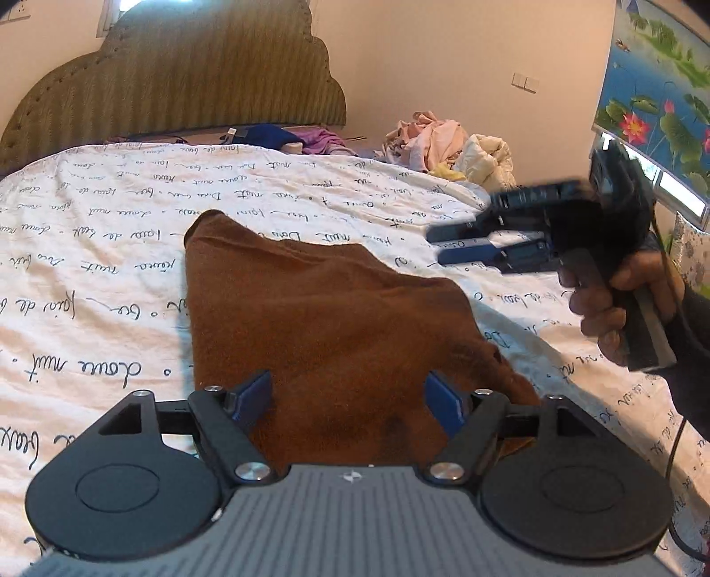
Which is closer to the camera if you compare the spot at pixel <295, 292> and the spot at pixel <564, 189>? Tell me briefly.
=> The spot at pixel <564, 189>.
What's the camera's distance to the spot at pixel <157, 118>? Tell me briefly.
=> Maybe 90.6 cm.
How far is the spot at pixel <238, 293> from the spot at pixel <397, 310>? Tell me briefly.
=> That's roughly 11.4 cm.
